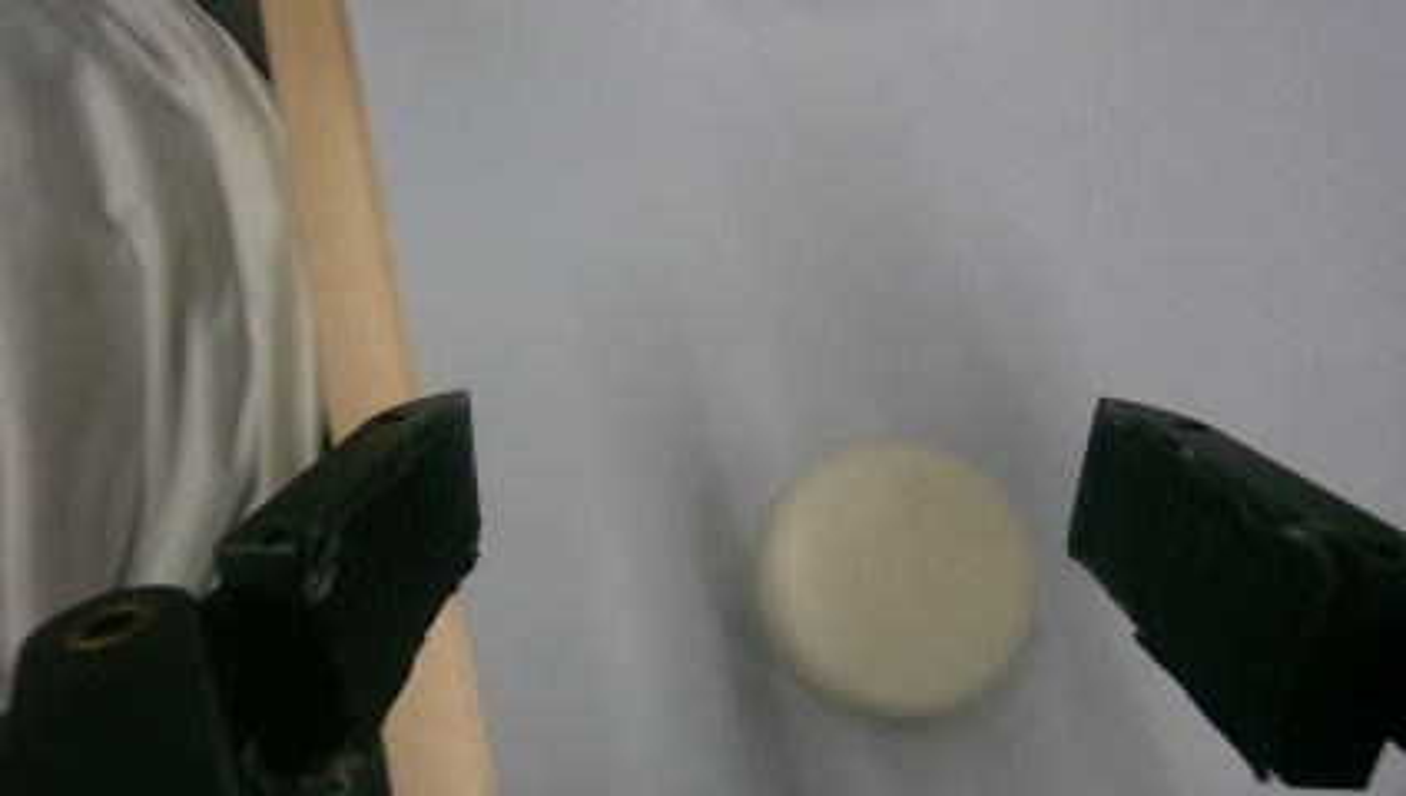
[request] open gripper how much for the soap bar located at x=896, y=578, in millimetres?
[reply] 65
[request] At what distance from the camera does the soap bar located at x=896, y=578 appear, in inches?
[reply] 6.4
